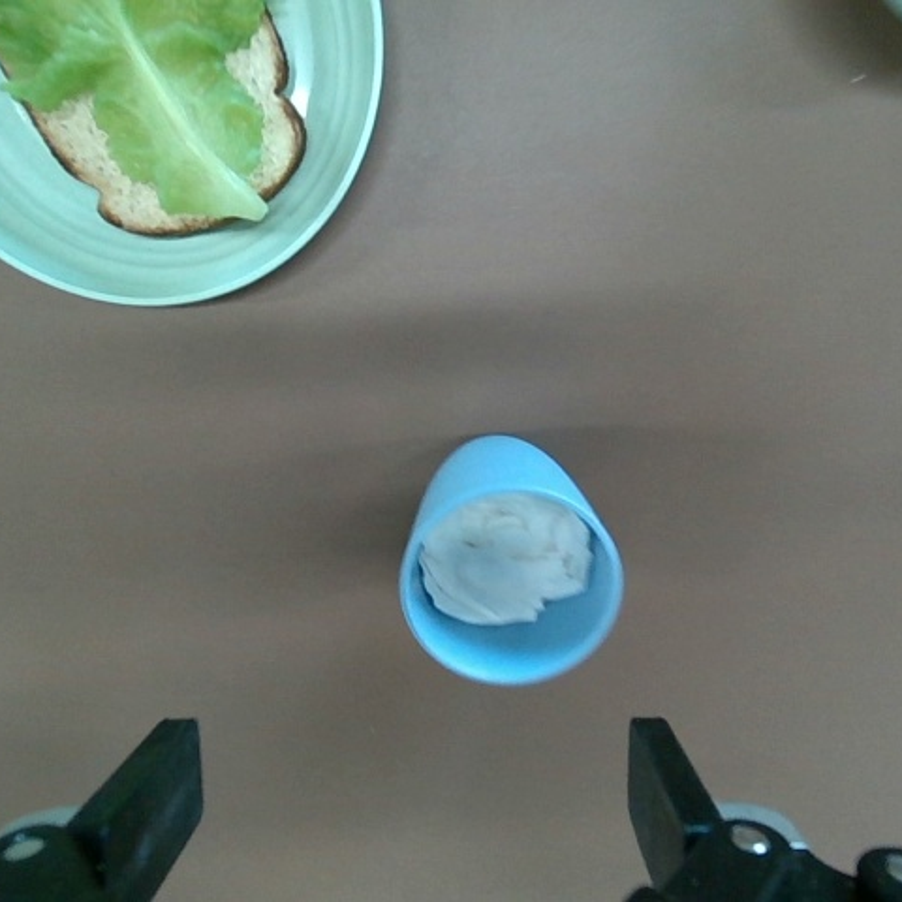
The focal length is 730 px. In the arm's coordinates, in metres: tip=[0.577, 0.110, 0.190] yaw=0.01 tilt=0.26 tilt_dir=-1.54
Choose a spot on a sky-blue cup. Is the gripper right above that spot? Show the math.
Sky-blue cup: pixel (491, 465)
Going straight down, the gripper lands at: (433, 506)
Gap right in the image ≈ 0.023 m
Gap up in the image ≈ 0.013 m
Image right, in the arm's axes = (cos(yaw), sin(yaw)) = (cos(0.01), sin(0.01)) = (1.000, 0.010)
Image up, in the arm's axes = (-sin(yaw), cos(yaw)) = (-0.010, 1.000)
Move = gap right × image right + gap up × image up = 0.023 × (1.000, 0.010) + 0.013 × (-0.010, 1.000) = (0.023, 0.013) m
Target = tip + move = (0.577, 0.110) + (0.023, 0.013) = (0.600, 0.123) m
Length of the move = √(0.023² + 0.013²) = 0.026 m
Lined up (within 0.02 m)? 0.026 ≥ 0.02, so no
